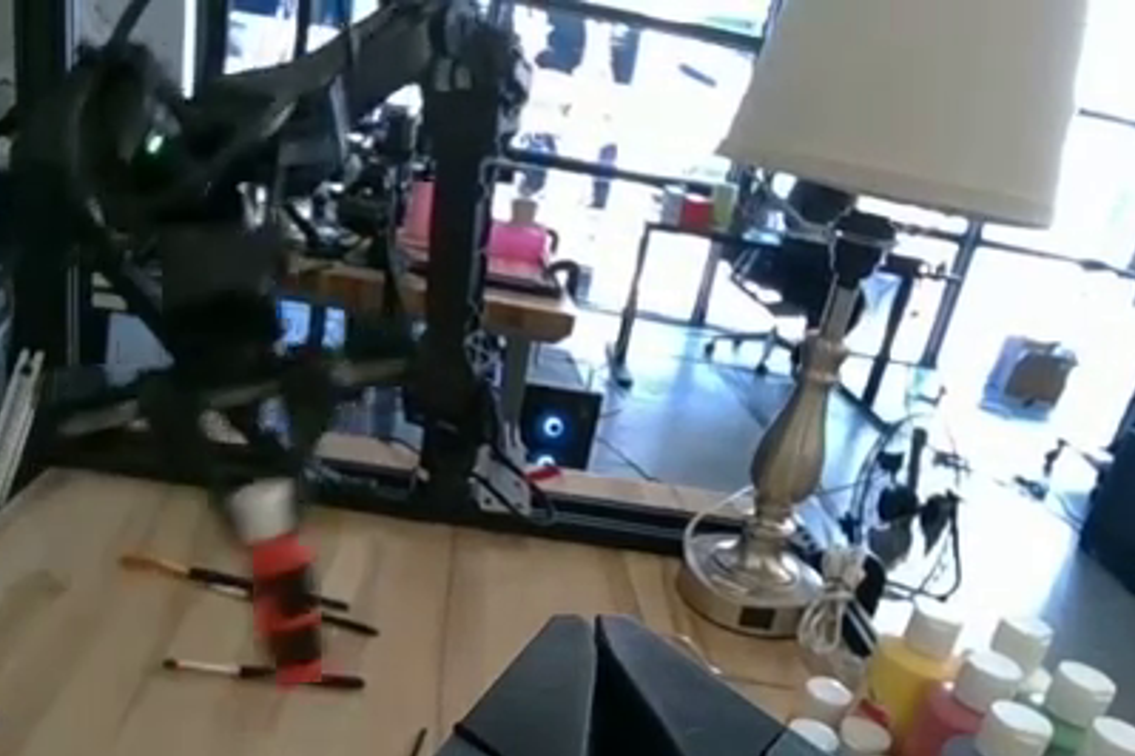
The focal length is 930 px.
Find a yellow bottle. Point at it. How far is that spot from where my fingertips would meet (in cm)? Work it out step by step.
Where the fingertips would meet: at (610, 663), depth ~ 10.9 cm
Yellow bottle: at (914, 663), depth ~ 50.3 cm
Ahead = object depth - fingertip depth = 50.3 - 10.9 = 39.4 cm
Right of the fingertips ~ 20.5 cm
Down from the fingertips ~ 6.8 cm
Distance = sqrt(ahead**2 + right**2 + down**2) = sqrt(39.4**2 + 20.5**2 + 6.8**2) = 44.9 cm
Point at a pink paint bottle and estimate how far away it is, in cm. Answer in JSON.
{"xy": [991, 677], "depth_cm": 45.6}
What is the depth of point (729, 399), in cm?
435.1
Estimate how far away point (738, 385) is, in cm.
461.1
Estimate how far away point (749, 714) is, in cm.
7.9
